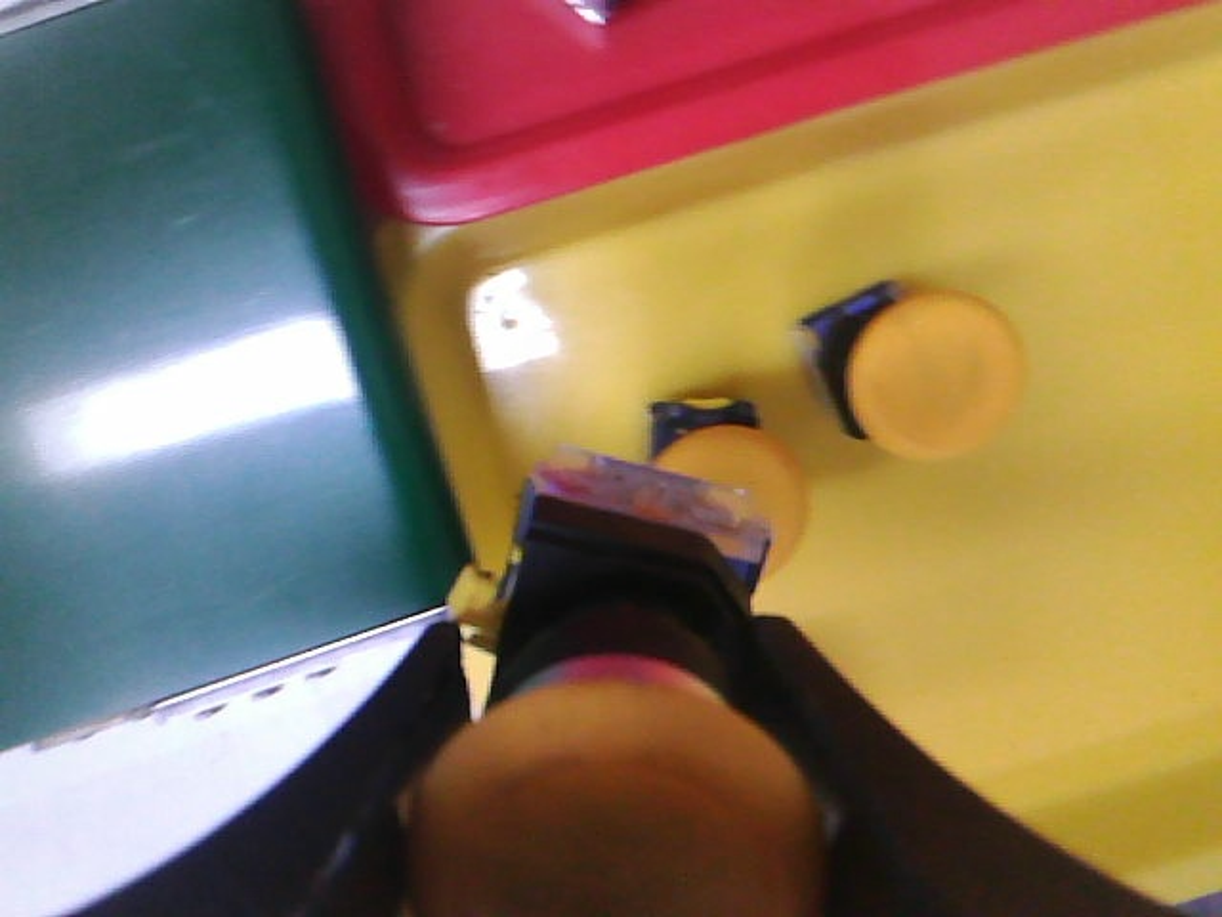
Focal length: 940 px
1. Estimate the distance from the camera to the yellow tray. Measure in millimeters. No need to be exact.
About 292 mm
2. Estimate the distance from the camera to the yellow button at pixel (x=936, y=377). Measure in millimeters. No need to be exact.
About 208 mm
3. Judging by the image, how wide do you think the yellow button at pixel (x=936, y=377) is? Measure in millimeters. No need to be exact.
About 38 mm
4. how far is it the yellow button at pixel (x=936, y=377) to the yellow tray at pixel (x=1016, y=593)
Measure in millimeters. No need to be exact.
About 117 mm
